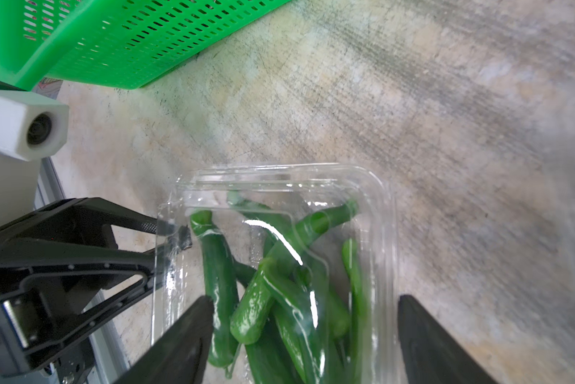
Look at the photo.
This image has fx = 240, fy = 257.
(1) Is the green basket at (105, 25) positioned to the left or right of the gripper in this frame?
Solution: Left.
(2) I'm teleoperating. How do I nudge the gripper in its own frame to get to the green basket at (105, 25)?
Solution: Left: 5.4 inches, up: 3.9 inches, forward: 5.0 inches.
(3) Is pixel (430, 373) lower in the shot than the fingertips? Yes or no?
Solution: Yes.
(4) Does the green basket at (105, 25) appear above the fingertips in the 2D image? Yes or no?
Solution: Yes.
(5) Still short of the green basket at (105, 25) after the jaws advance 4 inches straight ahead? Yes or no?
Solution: Yes.
